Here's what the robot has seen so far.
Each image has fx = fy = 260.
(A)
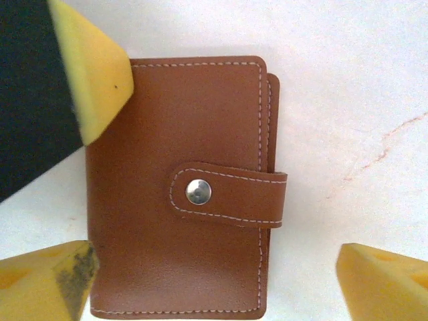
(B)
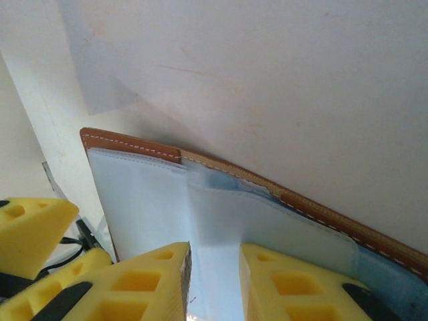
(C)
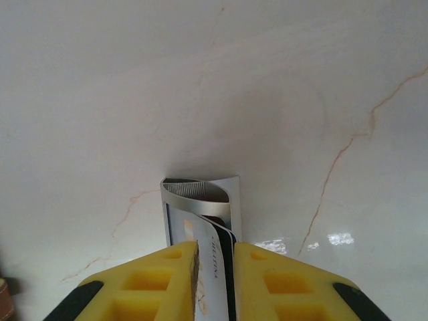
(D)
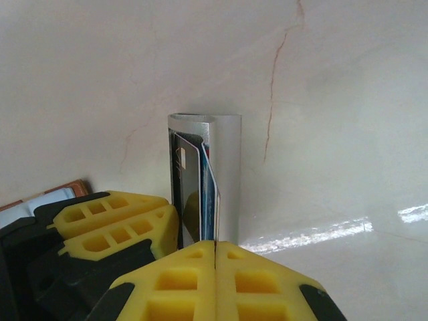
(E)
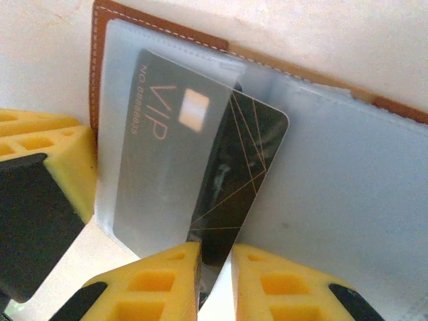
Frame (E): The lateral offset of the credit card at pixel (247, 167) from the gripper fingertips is 0.009 m right.
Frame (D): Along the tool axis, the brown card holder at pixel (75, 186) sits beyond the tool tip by 0.118 m.
